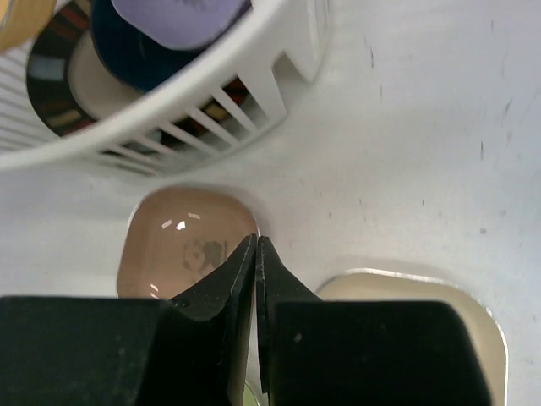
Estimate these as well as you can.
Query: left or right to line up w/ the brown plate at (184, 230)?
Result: Left
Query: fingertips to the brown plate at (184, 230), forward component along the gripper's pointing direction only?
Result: 4.8in
